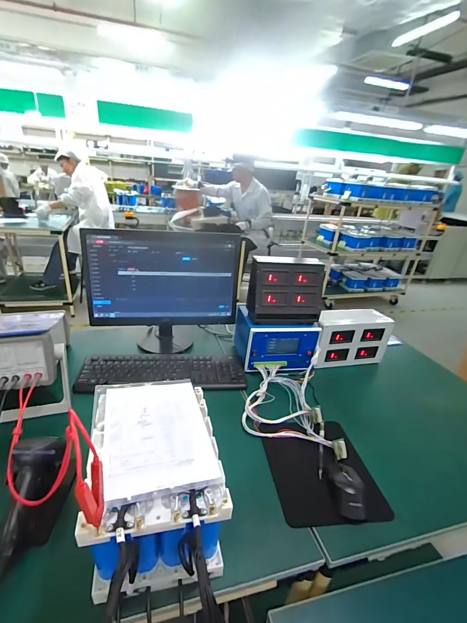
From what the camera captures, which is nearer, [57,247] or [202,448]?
[202,448]

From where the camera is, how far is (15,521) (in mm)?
387

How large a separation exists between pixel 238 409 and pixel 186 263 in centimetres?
43.9

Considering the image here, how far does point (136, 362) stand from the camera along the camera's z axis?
821 millimetres

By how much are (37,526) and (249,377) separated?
21.70 inches

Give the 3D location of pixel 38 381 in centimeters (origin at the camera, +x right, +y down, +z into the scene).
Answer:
(-39.2, 14.2, 58.6)

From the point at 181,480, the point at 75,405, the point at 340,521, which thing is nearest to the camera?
the point at 181,480

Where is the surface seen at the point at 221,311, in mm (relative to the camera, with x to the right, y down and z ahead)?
(-40, 2, 950)

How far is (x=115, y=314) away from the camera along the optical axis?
88.0 cm

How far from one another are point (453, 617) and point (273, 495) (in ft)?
1.033

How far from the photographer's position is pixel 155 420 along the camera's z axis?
0.455 meters

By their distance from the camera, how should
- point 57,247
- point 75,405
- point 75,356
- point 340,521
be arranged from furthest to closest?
point 57,247, point 75,356, point 75,405, point 340,521

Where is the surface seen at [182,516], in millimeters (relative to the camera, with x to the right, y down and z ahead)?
(-61, 244, 340)

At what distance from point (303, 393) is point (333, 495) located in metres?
0.279

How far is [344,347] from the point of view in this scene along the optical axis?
36.24 inches

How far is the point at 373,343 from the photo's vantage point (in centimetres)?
94.3

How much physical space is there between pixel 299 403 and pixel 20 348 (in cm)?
62.9

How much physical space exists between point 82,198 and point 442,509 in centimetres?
289.2

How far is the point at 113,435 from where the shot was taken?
42.1 cm

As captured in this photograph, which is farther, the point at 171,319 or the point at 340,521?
the point at 171,319

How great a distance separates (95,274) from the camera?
0.839 m

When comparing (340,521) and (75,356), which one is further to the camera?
(75,356)

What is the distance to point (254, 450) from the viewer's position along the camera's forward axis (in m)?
0.606
